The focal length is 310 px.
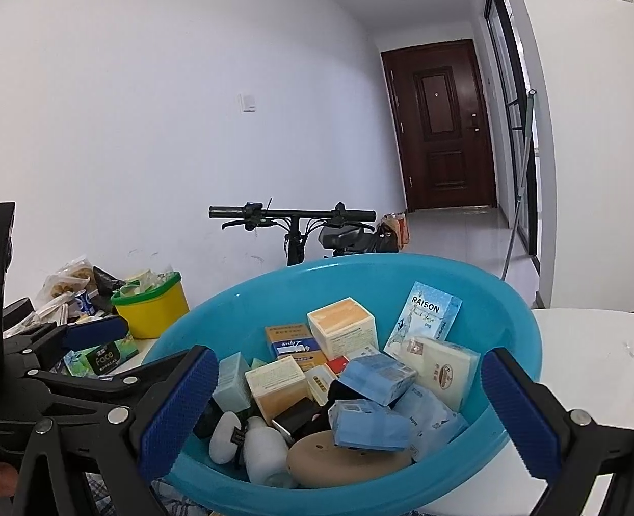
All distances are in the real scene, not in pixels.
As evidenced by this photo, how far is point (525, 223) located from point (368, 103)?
1.852m

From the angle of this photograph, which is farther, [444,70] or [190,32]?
[444,70]

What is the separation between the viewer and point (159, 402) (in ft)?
0.238

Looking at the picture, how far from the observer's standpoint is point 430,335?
29.3 cm

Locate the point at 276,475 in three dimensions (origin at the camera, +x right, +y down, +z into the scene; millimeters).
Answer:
(-32, 151, 179)

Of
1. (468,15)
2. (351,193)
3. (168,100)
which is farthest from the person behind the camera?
(468,15)

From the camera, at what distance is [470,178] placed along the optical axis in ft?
11.488

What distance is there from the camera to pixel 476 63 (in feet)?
9.537

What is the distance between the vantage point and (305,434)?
227mm

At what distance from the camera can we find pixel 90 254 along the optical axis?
0.678 metres

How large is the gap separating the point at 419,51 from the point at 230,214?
3694 mm

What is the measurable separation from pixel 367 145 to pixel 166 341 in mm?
2695

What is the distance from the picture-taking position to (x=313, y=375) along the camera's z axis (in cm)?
30.4

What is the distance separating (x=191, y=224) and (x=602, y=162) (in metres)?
1.666

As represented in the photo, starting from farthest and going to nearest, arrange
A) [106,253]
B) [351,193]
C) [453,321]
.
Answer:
[351,193]
[106,253]
[453,321]

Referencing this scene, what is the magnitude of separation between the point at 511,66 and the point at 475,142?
1.773 meters

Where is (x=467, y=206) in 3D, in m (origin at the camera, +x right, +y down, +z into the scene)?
(1.921, -0.661, 3.656)

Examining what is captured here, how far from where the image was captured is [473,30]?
2.683 meters

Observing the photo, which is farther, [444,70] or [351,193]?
[444,70]

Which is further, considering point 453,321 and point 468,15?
point 468,15

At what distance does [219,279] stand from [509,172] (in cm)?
283.2

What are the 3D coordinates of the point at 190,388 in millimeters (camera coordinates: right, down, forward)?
(-41, 41, 88)

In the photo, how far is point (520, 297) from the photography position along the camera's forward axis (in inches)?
8.72
